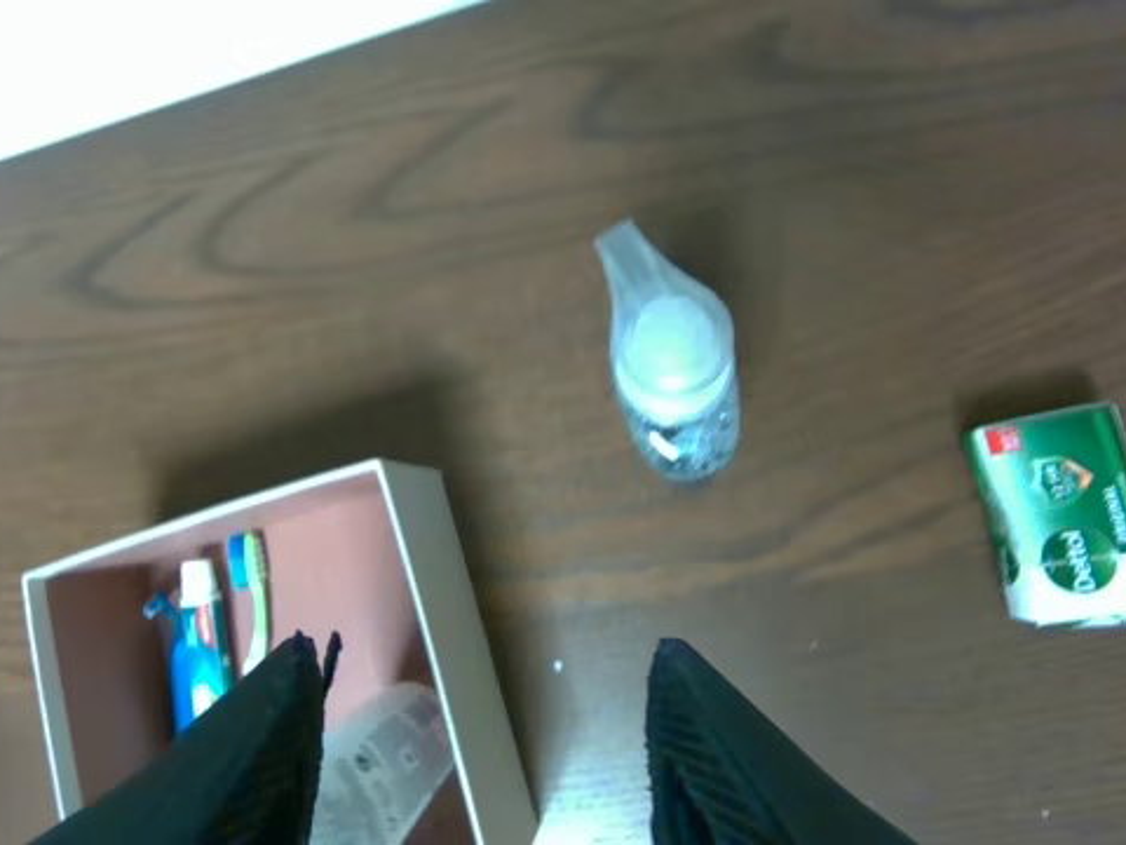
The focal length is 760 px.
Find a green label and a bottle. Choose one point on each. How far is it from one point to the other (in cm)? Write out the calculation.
Green label: pixel (1077, 550), depth ~ 31.3 cm
Bottle: pixel (669, 318), depth ~ 22.9 cm
Gap across the image ~ 20.9 cm
Depth gap = 31.3 - 22.9 = 8.4 cm
Total distance = sqrt(gap across the image**2 + depth gap**2) = sqrt(20.9**2 + 8.4**2) = 22.5 cm
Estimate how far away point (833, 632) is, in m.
0.360
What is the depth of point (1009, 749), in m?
0.337
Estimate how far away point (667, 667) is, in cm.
8.8
